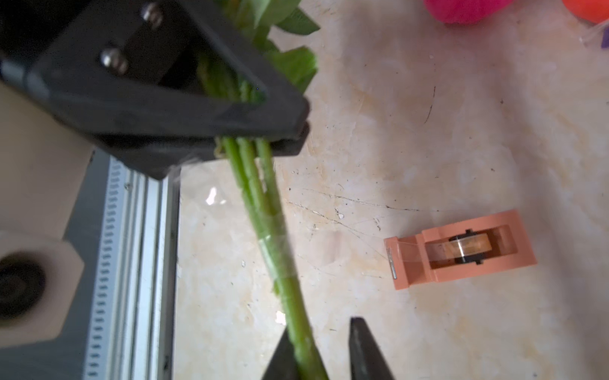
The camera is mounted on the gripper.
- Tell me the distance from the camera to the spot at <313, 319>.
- 29.0 centimetres
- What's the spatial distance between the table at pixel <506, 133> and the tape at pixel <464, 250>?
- 15.0 centimetres
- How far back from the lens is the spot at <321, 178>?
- 33.2 centimetres
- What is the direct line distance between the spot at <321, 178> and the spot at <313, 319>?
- 16.2 centimetres
